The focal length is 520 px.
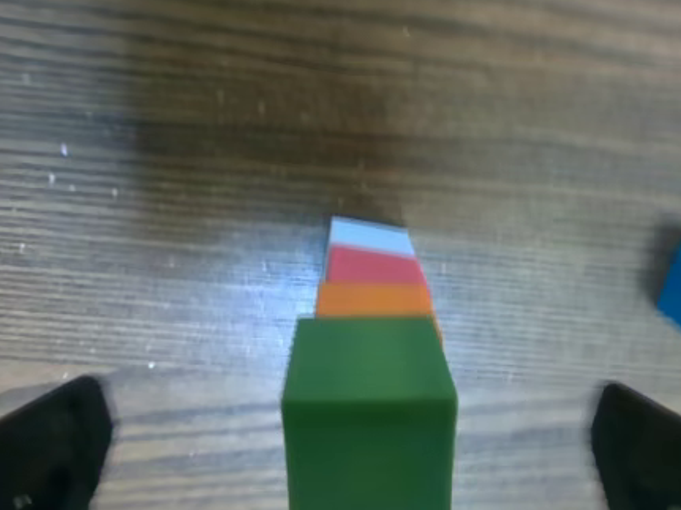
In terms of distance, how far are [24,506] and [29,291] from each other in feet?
0.39

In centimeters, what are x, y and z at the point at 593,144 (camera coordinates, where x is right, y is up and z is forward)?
(8.2, 3.6, 16.5)

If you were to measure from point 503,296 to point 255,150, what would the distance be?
99 millimetres

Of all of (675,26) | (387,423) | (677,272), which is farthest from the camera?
(677,272)

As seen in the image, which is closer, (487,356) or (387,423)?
(387,423)

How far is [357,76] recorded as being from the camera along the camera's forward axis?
0.16 metres

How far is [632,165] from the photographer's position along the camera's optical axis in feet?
0.55

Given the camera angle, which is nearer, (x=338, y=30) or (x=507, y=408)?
(x=338, y=30)

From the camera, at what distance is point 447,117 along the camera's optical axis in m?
0.16

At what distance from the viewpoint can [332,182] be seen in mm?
170

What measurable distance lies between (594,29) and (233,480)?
20.8cm

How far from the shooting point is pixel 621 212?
0.17 metres

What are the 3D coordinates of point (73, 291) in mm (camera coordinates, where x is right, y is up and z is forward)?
(-94, -13, 183)

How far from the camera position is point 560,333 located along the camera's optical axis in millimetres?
187

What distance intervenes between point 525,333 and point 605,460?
9.7 centimetres

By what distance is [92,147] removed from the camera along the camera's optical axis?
16.7 cm

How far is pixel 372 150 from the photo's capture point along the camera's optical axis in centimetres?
16.6

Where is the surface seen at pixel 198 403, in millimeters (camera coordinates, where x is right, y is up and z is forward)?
(-54, -57, 198)

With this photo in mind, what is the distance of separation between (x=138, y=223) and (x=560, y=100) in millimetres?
144

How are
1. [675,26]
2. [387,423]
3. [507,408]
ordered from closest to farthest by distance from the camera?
[387,423] < [675,26] < [507,408]

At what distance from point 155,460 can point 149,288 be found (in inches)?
2.94

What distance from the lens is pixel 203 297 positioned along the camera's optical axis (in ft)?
0.60

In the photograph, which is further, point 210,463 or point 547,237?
point 210,463
